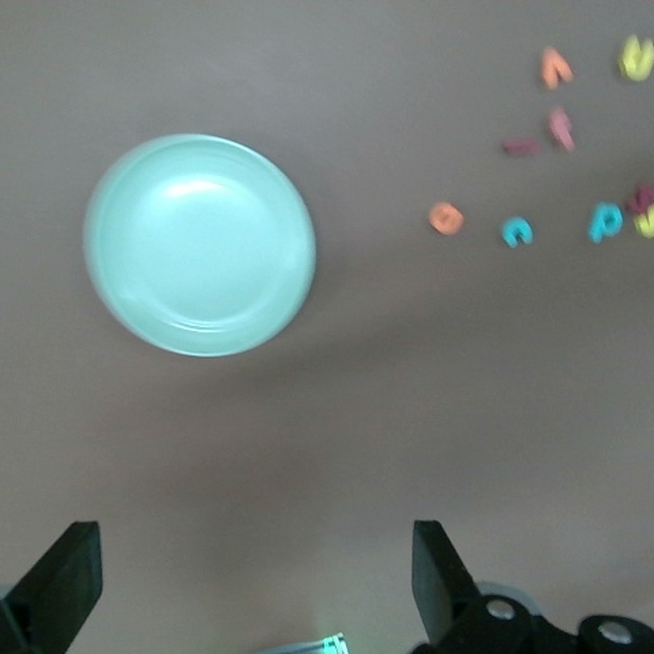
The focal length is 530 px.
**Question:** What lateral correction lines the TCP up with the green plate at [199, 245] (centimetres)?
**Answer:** Left 7.6 centimetres.

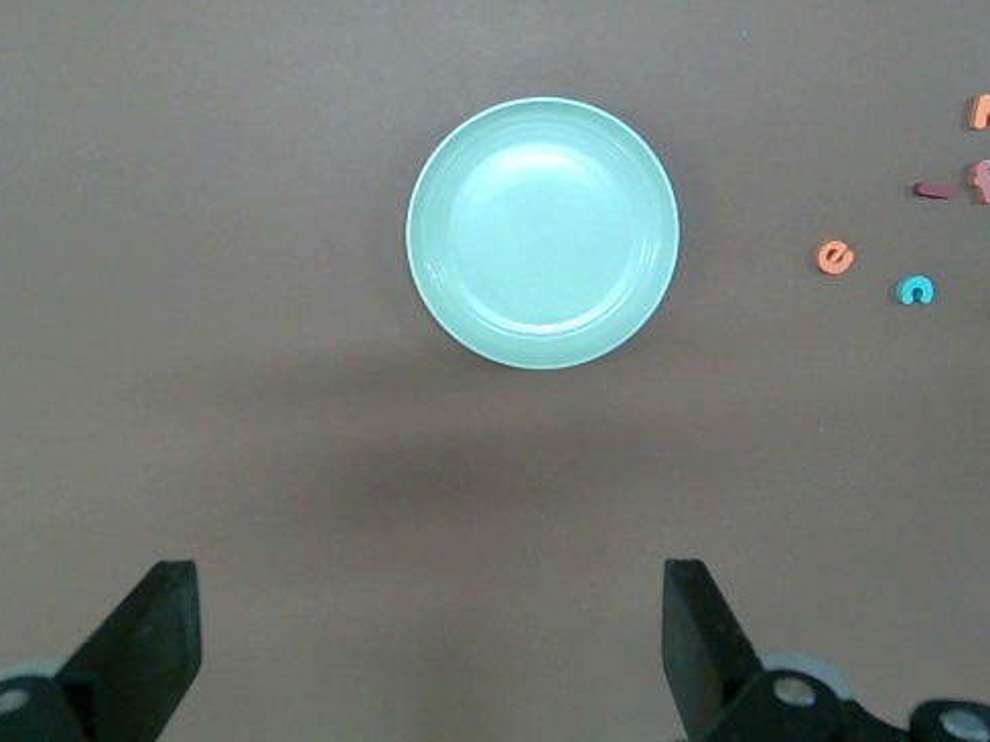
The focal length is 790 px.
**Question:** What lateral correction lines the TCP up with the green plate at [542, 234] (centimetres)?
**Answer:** Right 5.4 centimetres.

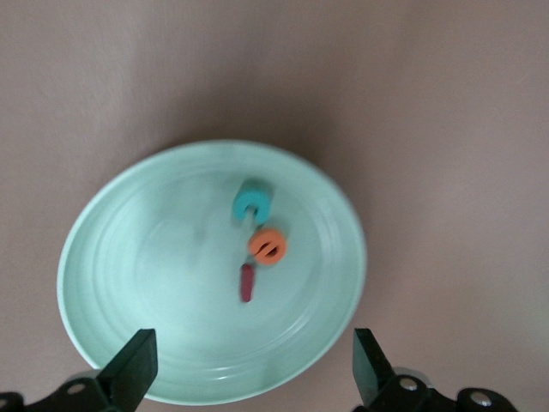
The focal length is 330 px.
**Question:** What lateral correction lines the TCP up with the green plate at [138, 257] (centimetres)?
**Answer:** Left 8.2 centimetres.

